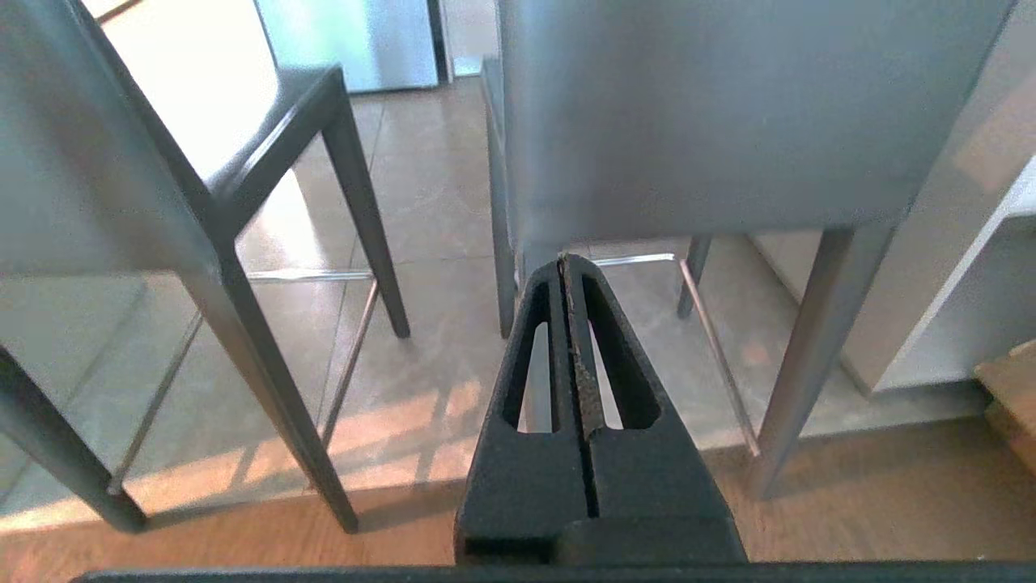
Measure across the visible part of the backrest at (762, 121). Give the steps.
Actual size: about 36.3 cm
Edges: (505, 121), (953, 121)
Size in pixels = 953 - 505 = 448 px
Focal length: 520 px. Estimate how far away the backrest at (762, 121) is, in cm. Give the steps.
Depth = focal length * actual size / size in pixels = 520 * 36.3 / 448 = 42.1 cm
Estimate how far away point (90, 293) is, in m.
1.090
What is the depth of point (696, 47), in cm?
36.3
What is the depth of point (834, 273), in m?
0.539
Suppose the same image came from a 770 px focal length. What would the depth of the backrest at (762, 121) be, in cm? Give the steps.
Depth = focal length * actual size / size in pixels = 770 * 36.3 / 448 = 62.4 cm
